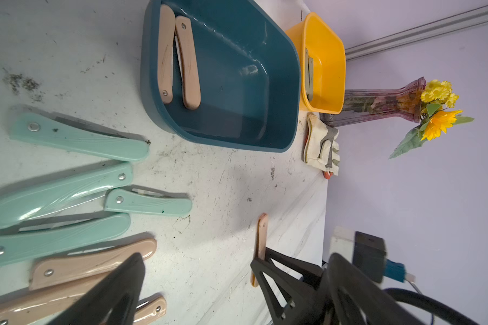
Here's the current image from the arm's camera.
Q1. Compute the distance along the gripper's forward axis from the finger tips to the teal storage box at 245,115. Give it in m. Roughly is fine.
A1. approx. 0.25 m

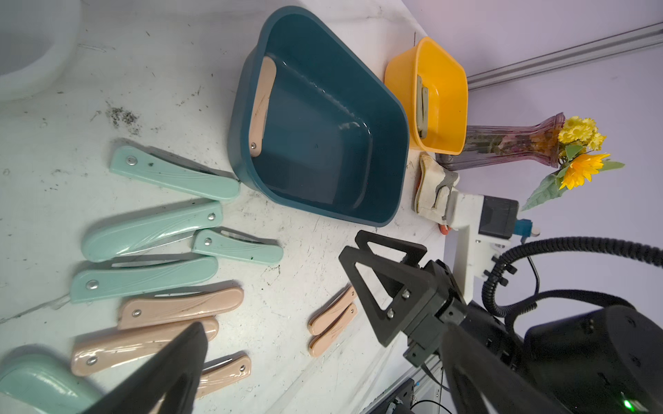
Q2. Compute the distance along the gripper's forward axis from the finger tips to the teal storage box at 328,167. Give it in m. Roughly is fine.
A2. approx. 0.25 m

